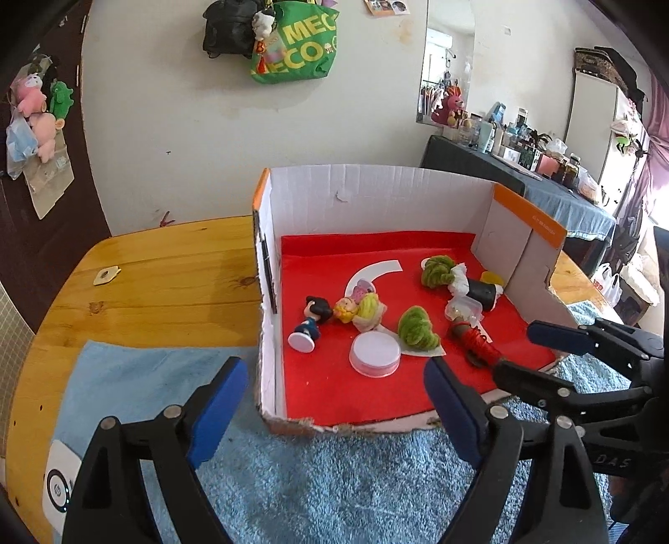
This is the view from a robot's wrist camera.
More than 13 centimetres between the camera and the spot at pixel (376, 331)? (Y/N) Y
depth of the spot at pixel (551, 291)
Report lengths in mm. Estimated at 200 millimetres.
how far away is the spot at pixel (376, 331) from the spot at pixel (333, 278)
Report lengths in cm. Straight line: 8.8 centimetres.
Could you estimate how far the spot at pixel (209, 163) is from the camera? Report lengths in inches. It's about 40.1 inches away.
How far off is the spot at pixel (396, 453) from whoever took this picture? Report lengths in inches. 5.7 inches or so.
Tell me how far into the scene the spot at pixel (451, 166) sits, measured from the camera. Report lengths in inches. I'd estimate 39.2 inches.
